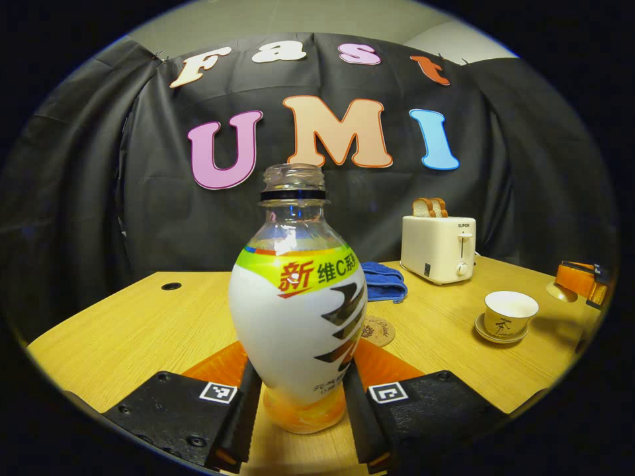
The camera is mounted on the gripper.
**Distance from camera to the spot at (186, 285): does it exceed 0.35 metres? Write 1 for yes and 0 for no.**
1

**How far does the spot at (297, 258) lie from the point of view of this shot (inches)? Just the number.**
2.8

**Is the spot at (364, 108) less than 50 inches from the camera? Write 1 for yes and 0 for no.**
1

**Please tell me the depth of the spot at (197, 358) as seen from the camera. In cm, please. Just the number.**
20.3

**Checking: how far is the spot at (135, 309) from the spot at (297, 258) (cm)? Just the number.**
47.5

